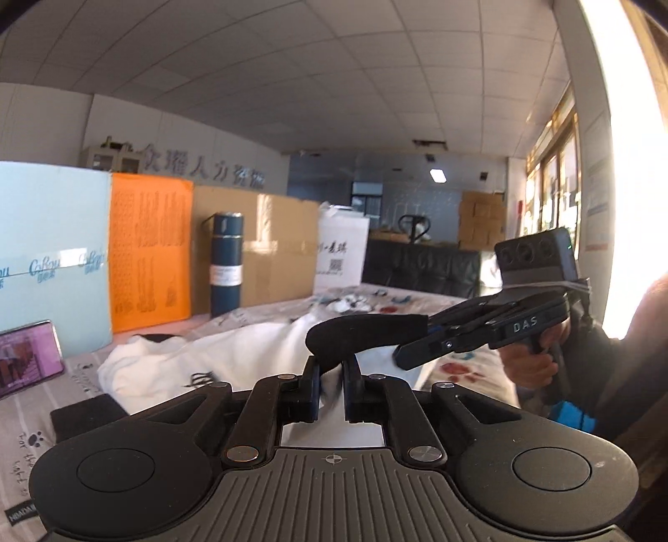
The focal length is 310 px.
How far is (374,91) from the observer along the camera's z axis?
3062 mm

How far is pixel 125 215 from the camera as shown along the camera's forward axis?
450mm

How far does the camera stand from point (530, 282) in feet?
0.775

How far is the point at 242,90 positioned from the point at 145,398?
3924 mm

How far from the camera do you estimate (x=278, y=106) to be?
12.021ft

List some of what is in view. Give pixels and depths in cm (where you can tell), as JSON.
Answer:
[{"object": "table", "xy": [25, 442]}, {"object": "white sweatshirt", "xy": [234, 359], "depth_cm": 38.2}, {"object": "cardboard box", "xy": [276, 246], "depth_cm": 78.3}]

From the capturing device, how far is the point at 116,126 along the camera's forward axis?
2869mm

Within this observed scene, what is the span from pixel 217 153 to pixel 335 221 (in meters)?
4.549

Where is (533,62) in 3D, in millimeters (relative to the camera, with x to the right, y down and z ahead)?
(1707, -1944, 1735)

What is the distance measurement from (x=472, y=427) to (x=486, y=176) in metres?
6.057

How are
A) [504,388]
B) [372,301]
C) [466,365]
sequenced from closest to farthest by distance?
[504,388] → [466,365] → [372,301]

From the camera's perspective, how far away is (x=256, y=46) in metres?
2.146

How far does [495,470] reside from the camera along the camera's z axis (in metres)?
0.050

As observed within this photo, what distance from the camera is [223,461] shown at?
0.184ft

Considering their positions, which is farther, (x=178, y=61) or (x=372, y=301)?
(x=178, y=61)

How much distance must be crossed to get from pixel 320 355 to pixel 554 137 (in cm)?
390.5

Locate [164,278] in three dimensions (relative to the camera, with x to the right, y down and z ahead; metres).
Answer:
(-0.330, -0.017, 0.539)

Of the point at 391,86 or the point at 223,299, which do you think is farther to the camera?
the point at 391,86
